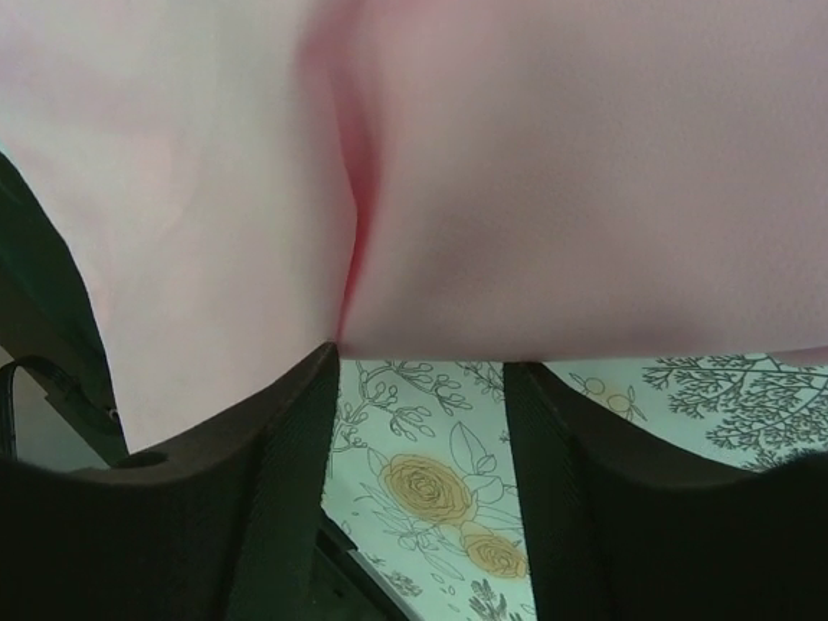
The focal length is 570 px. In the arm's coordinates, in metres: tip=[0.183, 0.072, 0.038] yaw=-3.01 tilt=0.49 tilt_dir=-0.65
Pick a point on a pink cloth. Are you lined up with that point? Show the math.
Pink cloth: at (497, 144)
Where the gripper would land: (425, 345)
Gap right in the picture: about 0.014 m
Gap up in the picture: about 0.054 m
Picture right, in the arm's axes = (cos(yaw), sin(yaw)) = (cos(-3.01), sin(-3.01)) = (-0.991, -0.131)
Picture up, in the arm's axes = (-sin(yaw), cos(yaw)) = (0.131, -0.991)
Move = gap right * picture right + gap up * picture up = 0.014 * (-0.991, -0.131) + 0.054 * (0.131, -0.991) = (-0.007, -0.055) m
New position = tip + move = (0.183, 0.072) + (-0.007, -0.055) = (0.176, 0.017) m
Distance to move = sqrt((-0.007)^2 + (-0.055)^2) = 0.055 m
Lined up (within 0.02 m)? 0.055 >= 0.02, so no
